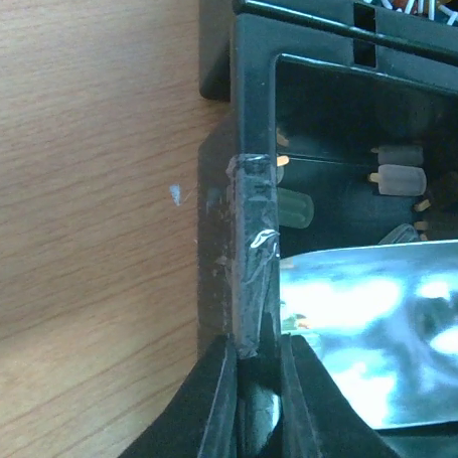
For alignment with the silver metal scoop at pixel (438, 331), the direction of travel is right.
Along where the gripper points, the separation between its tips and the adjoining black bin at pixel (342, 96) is 56 mm.
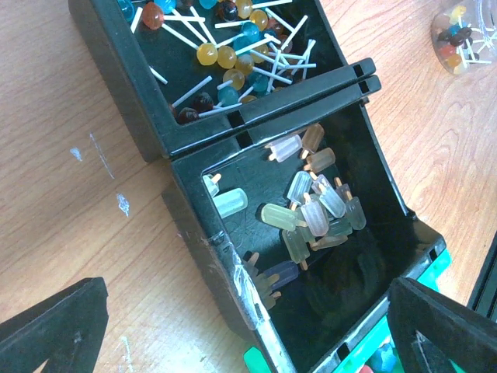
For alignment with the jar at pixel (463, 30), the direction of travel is right.
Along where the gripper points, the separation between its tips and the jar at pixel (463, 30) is 316 mm.
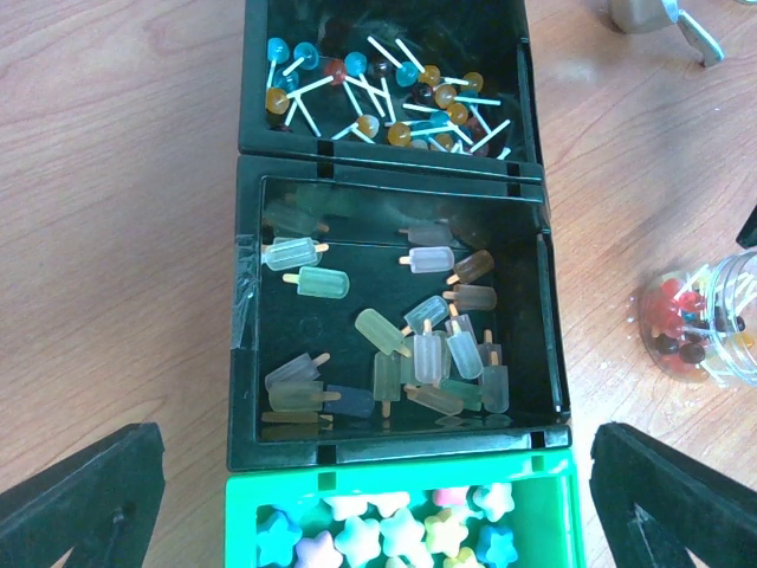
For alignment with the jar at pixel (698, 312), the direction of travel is right.
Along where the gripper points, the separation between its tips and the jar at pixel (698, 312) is 187 mm.
